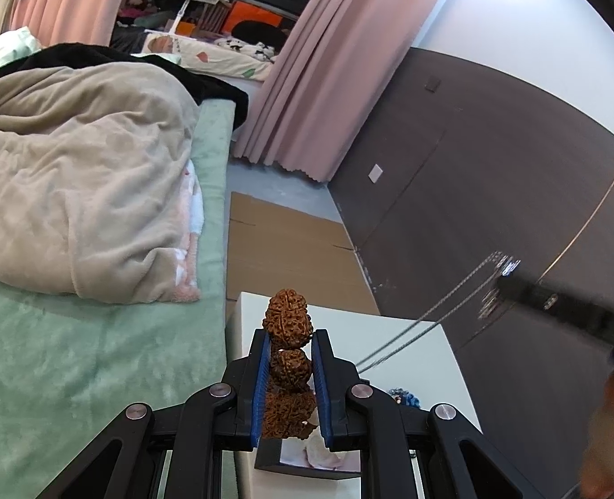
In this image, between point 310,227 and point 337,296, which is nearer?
point 337,296

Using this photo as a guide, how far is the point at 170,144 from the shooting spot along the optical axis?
47.5cm

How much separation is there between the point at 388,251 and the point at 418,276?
0.236 meters

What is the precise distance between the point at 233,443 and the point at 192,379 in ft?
0.782

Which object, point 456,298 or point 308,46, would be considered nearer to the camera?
point 456,298

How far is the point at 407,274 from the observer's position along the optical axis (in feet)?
3.702

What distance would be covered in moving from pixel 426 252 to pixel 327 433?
1.108m

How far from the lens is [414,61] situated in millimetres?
1300

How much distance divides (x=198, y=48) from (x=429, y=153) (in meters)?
1.358

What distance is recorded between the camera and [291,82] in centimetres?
132.1

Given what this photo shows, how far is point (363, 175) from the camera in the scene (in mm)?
1586

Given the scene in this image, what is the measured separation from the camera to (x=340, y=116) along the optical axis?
60.76 inches

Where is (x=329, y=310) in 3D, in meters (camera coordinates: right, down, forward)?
(0.036, 0.097, 0.434)

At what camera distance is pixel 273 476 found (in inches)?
8.34

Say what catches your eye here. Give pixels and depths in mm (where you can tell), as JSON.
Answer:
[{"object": "silver chain", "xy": [430, 327]}, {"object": "small dark box", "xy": [306, 467]}, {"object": "white table", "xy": [422, 358], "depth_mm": 449}]

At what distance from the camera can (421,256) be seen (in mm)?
1079

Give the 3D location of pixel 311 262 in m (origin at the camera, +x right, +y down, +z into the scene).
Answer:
(0.020, 0.058, 1.263)

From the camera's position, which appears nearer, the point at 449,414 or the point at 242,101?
the point at 449,414
